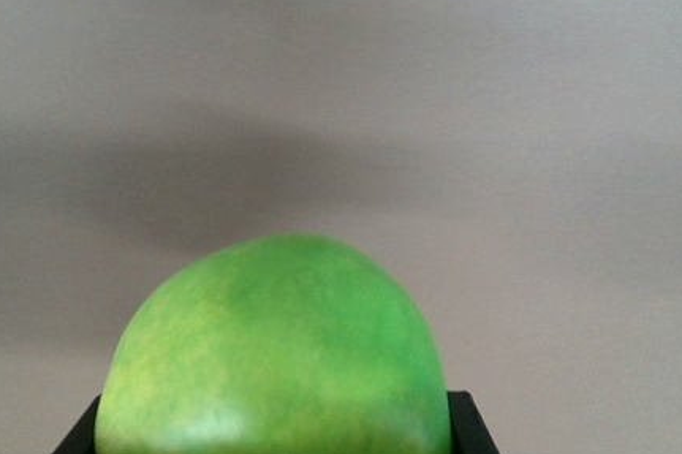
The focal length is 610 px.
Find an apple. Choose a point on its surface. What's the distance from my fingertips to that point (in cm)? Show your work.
Where the fingertips would meet: at (284, 410), depth ≈ 16.4 cm
Apple: at (274, 429), depth ≈ 11.1 cm
Forward = object depth − fingertip depth = 11.1 − 16.4 = -5.3 cm
Right of the fingertips ≈ 0.2 cm
Down from the fingertips ≈ -1.6 cm
Total distance = √(forward² + right² + down²) = √((-5.3)² + 0.2² + (-1.6)²) = 5.5 cm
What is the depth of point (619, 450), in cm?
37.1
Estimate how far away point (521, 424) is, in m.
0.37
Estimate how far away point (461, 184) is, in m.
0.31
